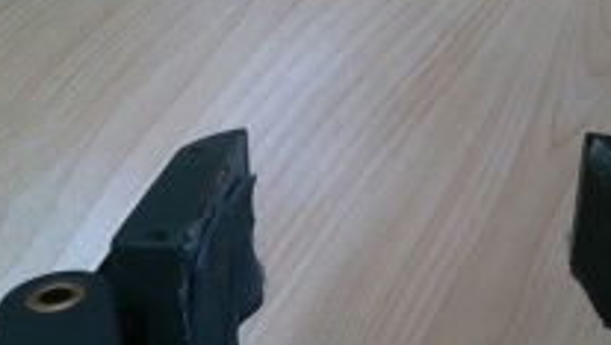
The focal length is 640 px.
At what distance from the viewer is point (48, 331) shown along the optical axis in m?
0.065

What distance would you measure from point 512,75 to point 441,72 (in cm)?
3.1

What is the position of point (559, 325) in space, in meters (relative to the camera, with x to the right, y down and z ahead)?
(0.083, 0.050, 0.202)

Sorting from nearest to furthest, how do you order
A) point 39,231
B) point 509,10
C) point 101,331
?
point 101,331
point 39,231
point 509,10

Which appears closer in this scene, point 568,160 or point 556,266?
point 556,266

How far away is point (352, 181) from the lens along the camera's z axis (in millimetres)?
213

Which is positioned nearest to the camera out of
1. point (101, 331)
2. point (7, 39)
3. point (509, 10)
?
point (101, 331)

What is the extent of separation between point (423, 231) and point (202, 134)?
7.9cm

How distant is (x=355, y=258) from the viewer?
7.86 inches

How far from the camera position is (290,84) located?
0.227 meters

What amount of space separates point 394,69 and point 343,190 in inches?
2.27

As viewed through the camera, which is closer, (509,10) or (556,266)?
(556,266)

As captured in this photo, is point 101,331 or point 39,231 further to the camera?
point 39,231

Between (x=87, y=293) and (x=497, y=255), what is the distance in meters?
0.166

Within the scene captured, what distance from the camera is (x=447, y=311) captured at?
0.197 m

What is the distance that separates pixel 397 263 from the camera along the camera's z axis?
201mm

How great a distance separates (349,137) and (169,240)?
154 mm

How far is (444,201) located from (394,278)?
0.115ft

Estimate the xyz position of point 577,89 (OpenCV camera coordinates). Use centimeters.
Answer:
(11.2, -3.4, 25.6)

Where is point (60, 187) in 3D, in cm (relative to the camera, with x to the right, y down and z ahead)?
(-7.1, 0.4, 19.2)

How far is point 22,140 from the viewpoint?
197mm

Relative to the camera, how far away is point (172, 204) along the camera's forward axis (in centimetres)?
8.0

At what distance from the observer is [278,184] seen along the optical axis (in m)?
0.207
